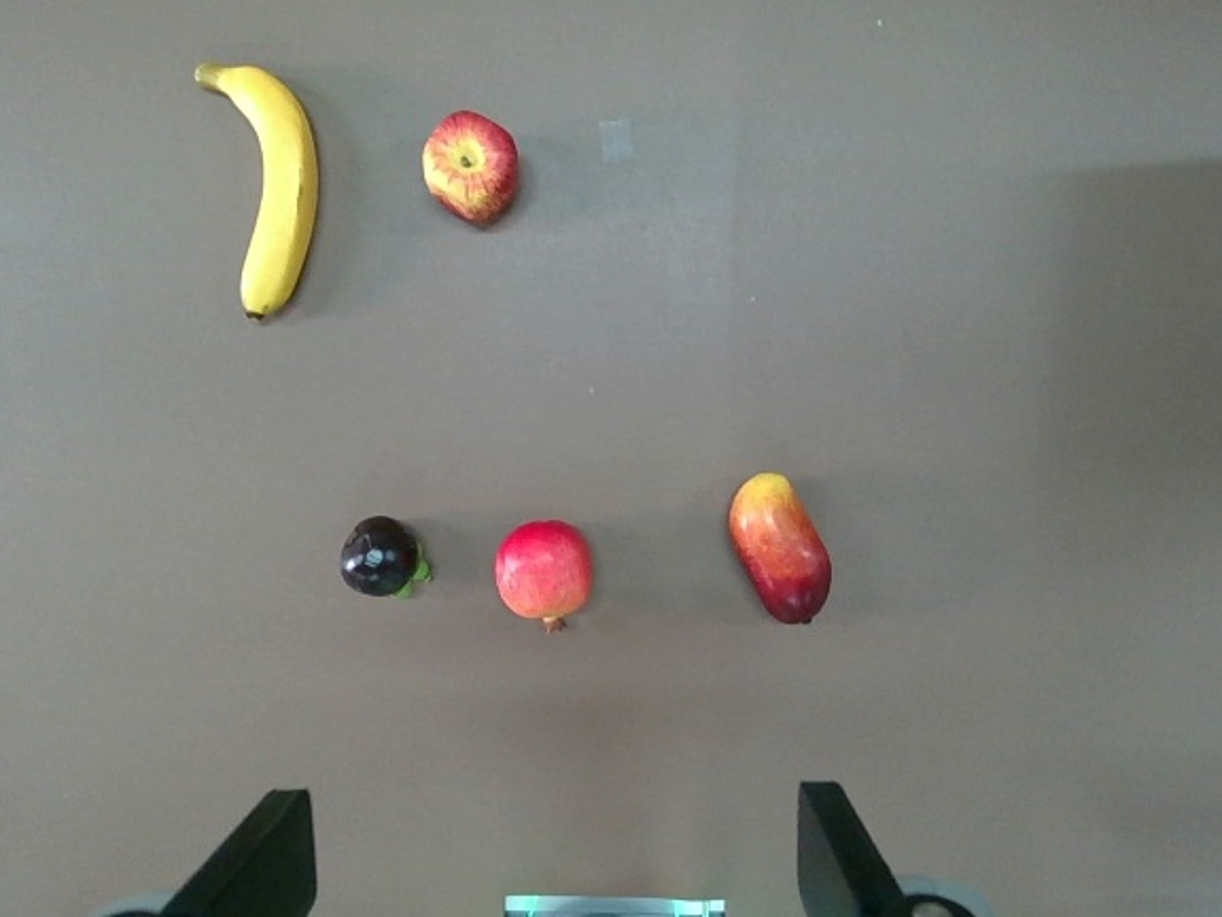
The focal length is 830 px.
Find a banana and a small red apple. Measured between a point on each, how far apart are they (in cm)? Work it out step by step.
Banana: pixel (283, 228), depth ≈ 61.3 cm
Small red apple: pixel (467, 153), depth ≈ 58.0 cm
Difference in the image plane ≈ 15.0 cm
Depth difference = 61.3 − 58.0 = 3.3 cm
Distance = √(difference in the image plane² + depth difference²) = √(15.0² + 3.3²) = 15.4 cm
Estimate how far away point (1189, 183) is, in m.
0.63
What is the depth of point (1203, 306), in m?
0.64
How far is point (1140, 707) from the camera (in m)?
0.69
